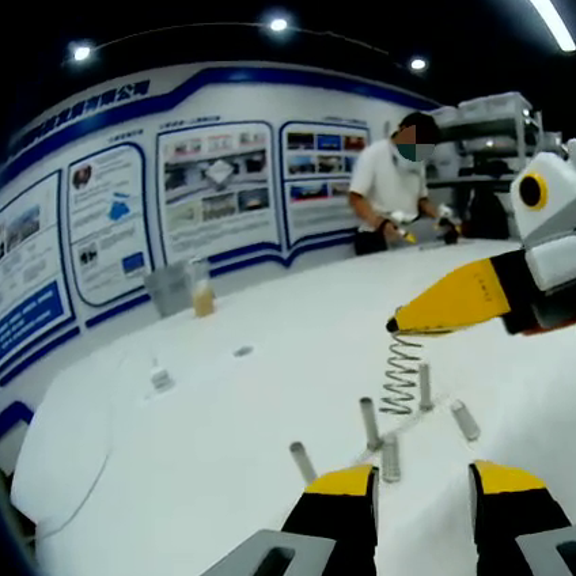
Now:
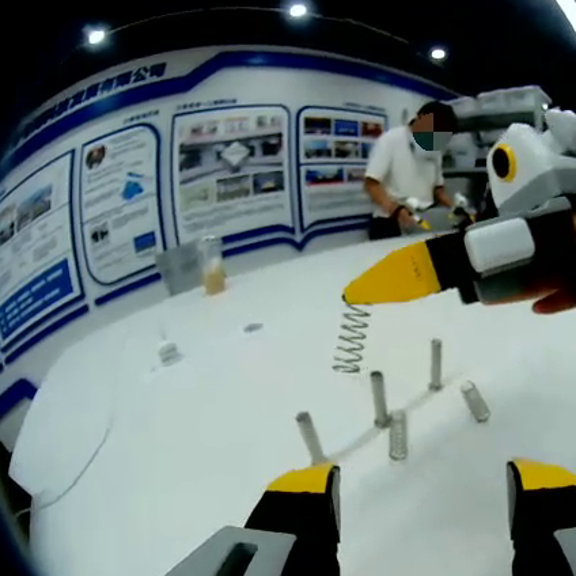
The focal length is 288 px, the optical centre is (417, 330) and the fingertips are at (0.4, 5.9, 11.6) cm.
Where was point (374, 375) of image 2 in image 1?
[363, 401]
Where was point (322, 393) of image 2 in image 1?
[316, 417]
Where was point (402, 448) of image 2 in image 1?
[395, 471]
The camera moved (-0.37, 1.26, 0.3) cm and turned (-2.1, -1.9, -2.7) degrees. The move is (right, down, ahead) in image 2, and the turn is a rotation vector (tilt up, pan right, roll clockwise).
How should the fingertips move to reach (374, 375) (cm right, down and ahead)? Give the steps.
Same point in image 1: (363, 401)
Lens distortion: too large to triangulate
Estimated depth ≈ 24.1 cm
Right of the camera = (x − centre x) × depth ÷ focal length = (374 − 417) × 24.1 ÷ 288 = -3.6 cm
Down from the camera = (y − centre y) × depth ÷ focal length = (375 − 330) × 24.1 ÷ 288 = 3.8 cm
From the fingertips = (right, down, depth) − fingertips = (-3.6, 3.8, 24.1) − (0.4, 5.9, 11.6) = (-4.0, -2.1, 12.5) cm
Between the fingers? no
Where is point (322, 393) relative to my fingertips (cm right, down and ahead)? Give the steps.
Same point in image 1: (316, 417)
Lens distortion: small
With the camera's turn undone = (316, 417) rotated by (2.1, 1.9, 2.7) degrees = (324, 400)
Parallax in y = 400 − 393 = 7 px, too small to triangulate
Estimated depth ≈ 30.9 cm
Right of the camera ≈ -10.7 cm
Down from the camera ≈ 7.1 cm
From the fingertips = (right, down, depth) − fingertips = (-10.7, 7.1, 30.9) − (0.4, 5.9, 11.6) = (-11.1, 1.2, 19.3) cm
Between the fingers? no
